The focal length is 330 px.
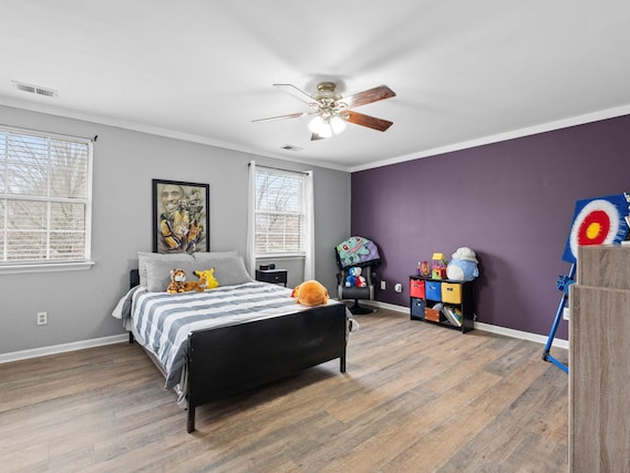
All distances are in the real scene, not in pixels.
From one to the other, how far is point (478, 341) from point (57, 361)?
4.43 metres

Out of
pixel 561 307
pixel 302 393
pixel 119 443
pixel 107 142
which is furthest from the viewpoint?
pixel 107 142

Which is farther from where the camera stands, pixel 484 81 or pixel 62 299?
pixel 62 299

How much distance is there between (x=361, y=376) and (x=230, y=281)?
1867 mm

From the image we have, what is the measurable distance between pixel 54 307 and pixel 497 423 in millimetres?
4061

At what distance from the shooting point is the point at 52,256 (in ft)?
11.1

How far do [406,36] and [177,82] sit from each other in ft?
6.09

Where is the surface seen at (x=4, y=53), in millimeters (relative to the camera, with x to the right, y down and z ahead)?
(-2185, -1288, 2344)

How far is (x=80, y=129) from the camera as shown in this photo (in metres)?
3.49

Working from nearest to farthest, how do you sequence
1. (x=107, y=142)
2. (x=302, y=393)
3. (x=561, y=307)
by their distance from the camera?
(x=302, y=393) < (x=561, y=307) < (x=107, y=142)

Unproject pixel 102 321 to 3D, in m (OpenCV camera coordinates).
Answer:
(-2.32, 0.93, 3.62)

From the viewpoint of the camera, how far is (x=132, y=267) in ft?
12.5

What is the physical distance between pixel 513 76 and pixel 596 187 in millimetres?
1740

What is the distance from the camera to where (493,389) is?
2.67 metres

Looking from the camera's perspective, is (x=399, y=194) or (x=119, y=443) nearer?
(x=119, y=443)

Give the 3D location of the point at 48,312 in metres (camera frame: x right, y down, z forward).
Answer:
(-2.68, 0.77, 3.33)

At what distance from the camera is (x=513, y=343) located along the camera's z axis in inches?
148

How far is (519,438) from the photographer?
204 centimetres

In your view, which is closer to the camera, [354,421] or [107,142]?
[354,421]

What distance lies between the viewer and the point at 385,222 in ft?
18.0

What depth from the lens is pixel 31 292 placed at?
325 cm

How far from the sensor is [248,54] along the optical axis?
2.33 m

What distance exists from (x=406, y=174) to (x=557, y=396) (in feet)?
11.3
